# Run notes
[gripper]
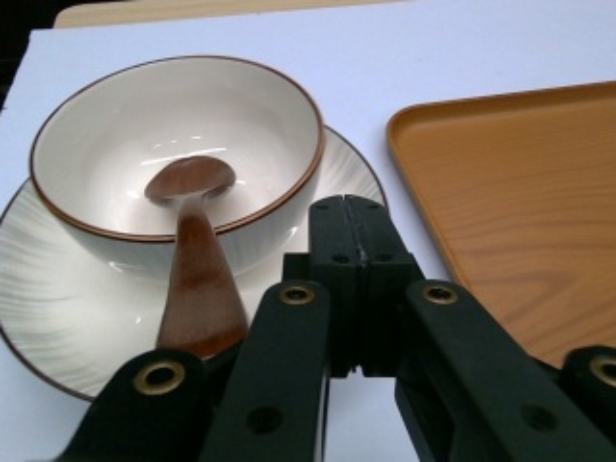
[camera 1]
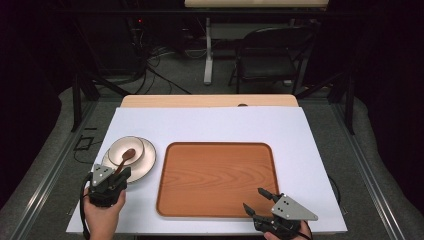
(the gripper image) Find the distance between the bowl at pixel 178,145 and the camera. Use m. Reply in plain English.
The estimated depth of the bowl at pixel 178,145 from the camera is 0.218 m.
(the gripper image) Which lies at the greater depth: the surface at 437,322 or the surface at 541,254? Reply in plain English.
Between the surface at 541,254 and the surface at 437,322, the one that lies farther from the camera is the surface at 541,254.
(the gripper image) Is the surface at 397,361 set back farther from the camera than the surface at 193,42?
No
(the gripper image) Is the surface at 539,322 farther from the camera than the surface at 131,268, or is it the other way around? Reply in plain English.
Of the surface at 539,322 and the surface at 131,268, the one with the larger depth is the surface at 539,322.
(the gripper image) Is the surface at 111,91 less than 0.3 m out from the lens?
Yes
